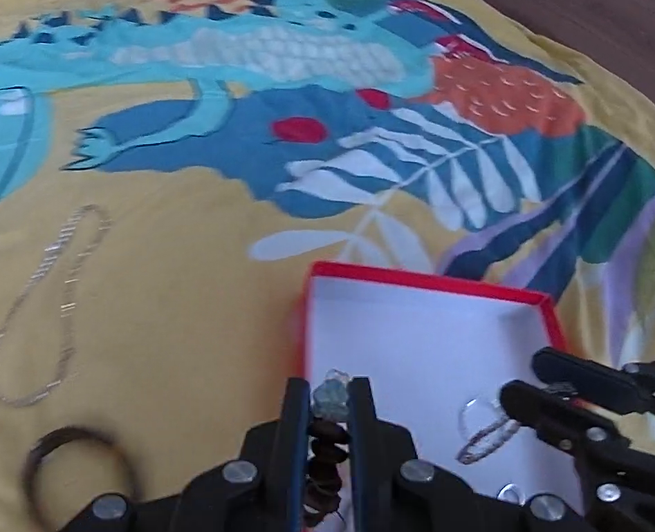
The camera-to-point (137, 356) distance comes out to 25.3 centimetres.
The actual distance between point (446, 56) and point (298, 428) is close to 70.4 centimetres.
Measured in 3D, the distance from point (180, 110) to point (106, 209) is 16.4 centimetres.
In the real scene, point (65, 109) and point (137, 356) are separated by 32.6 centimetres, point to point.
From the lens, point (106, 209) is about 31.8 centimetres away.
